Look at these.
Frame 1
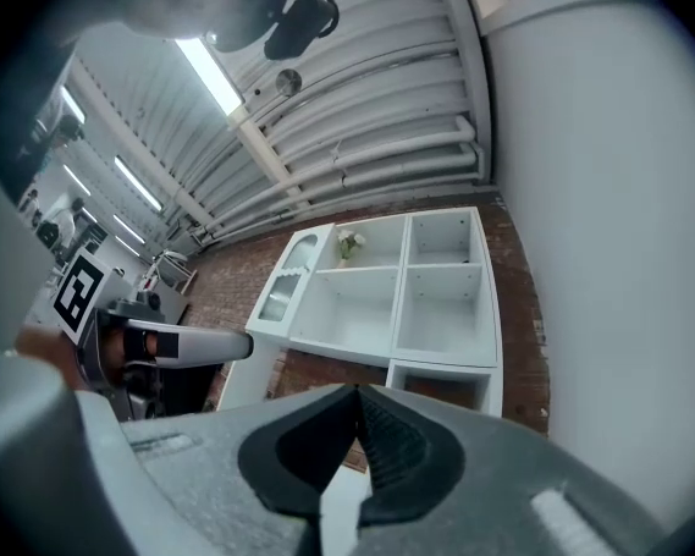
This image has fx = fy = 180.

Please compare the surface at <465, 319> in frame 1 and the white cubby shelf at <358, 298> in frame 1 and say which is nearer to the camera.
The surface at <465, 319> in frame 1
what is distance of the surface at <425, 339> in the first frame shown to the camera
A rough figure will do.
Roughly 29in
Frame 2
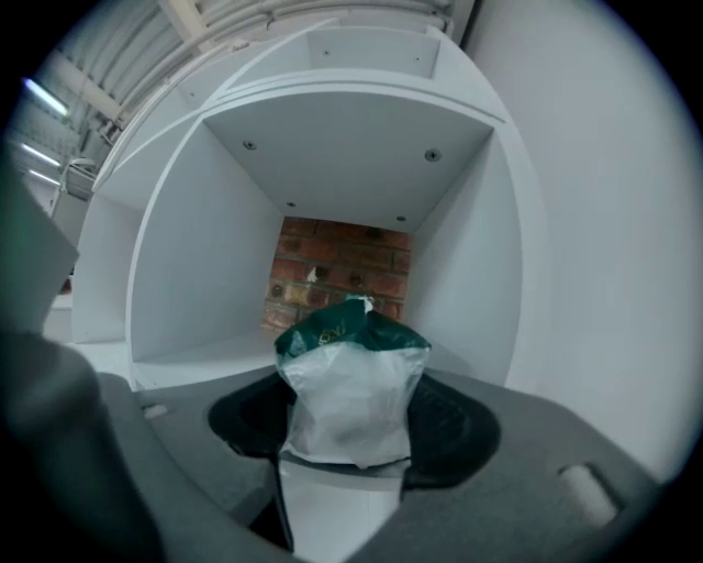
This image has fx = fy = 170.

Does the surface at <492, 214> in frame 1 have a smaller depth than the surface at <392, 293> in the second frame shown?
No
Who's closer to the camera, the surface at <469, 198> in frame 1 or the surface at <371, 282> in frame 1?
The surface at <371, 282> in frame 1
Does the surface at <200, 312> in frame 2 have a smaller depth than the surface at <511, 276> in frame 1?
Yes
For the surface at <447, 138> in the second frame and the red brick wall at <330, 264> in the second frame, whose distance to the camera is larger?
The red brick wall at <330, 264> in the second frame
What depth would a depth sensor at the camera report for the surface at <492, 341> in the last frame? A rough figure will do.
Roughly 3in
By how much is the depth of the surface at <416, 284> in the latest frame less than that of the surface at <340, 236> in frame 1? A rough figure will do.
30in
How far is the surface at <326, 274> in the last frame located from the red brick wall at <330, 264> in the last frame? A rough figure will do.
Roughly 1in
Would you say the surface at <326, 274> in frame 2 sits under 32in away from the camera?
Yes
